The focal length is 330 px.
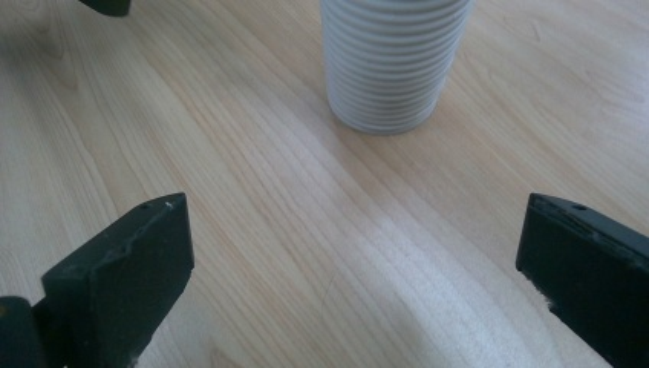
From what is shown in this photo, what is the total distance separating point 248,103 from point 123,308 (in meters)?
0.180

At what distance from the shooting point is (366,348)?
153mm

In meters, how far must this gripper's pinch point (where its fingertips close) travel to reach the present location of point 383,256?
0.070

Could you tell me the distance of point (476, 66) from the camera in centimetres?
22.5

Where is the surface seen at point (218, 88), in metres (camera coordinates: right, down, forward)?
(-0.074, -0.066, 0.231)

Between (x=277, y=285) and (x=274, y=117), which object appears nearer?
(x=277, y=285)

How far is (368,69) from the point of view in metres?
0.159

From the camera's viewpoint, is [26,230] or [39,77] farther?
[39,77]

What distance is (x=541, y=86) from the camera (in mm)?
214

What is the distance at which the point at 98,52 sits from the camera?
0.842ft

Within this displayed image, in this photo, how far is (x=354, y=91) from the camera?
0.177 meters

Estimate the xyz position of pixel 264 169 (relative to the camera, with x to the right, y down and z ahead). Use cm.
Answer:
(-3.6, -0.8, 19.9)

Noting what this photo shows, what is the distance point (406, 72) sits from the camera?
159 millimetres

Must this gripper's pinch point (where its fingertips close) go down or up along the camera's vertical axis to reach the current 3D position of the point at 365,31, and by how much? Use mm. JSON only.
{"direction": "up", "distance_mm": 71}

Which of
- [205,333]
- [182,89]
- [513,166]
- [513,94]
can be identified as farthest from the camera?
[182,89]

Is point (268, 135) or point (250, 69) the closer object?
point (268, 135)

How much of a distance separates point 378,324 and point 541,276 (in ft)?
0.307

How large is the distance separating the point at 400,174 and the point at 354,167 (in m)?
0.027

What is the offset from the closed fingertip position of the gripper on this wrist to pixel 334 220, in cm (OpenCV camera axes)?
(-0.3, 1.3, 7.0)

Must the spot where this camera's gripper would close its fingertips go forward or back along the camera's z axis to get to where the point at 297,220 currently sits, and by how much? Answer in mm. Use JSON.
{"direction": "forward", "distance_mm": 71}

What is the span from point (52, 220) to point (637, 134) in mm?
347

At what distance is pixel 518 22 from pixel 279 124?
0.191m

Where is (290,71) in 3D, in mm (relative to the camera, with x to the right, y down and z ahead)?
(-24, -79, 234)

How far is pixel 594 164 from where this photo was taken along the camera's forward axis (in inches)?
7.38

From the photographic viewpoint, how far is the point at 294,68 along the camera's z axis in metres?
0.235

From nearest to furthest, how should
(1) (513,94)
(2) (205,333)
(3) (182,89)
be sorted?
(2) (205,333)
(1) (513,94)
(3) (182,89)

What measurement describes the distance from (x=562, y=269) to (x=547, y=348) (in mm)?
105
